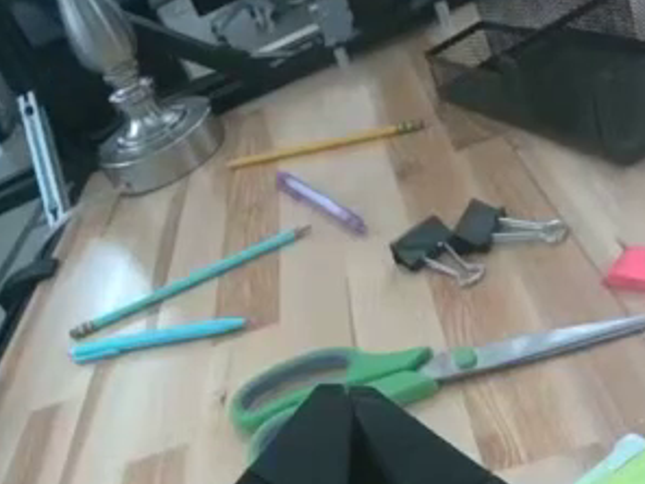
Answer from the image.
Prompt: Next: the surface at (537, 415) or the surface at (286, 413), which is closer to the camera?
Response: the surface at (537, 415)

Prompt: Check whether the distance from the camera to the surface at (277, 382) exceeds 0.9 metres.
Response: no

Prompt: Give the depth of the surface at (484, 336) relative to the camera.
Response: 0.337 metres

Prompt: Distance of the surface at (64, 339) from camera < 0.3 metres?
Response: no

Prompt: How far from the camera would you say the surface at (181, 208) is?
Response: 0.605 metres

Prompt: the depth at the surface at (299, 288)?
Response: 0.431 metres

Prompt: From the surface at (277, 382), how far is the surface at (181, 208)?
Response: 0.278 metres

